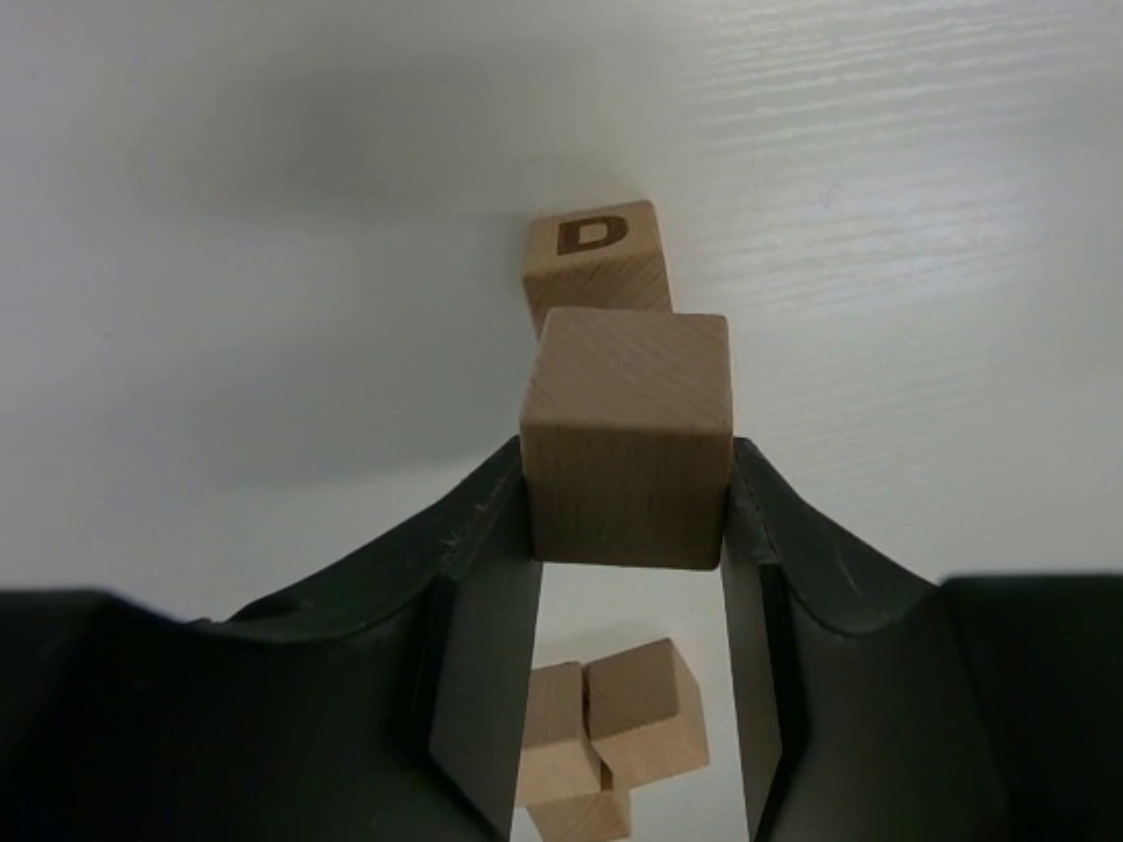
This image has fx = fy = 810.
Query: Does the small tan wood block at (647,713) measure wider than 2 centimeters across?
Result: Yes.
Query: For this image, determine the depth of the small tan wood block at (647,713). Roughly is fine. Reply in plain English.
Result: The small tan wood block at (647,713) lies at roughly 25 centimeters from the camera.
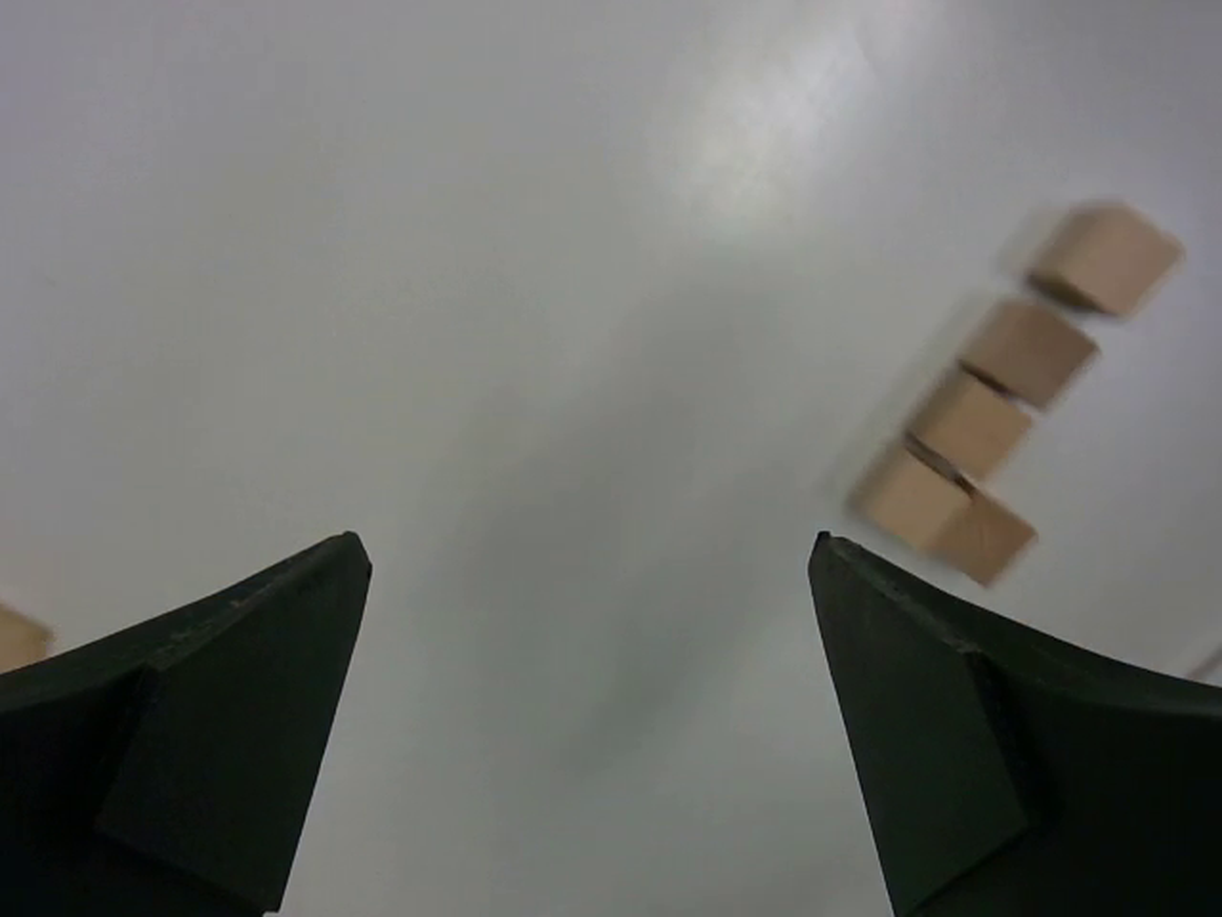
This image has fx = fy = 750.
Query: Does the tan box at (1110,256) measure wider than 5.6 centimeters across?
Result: No.
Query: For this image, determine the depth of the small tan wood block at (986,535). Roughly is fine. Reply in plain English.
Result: The small tan wood block at (986,535) lies at roughly 28 centimeters from the camera.
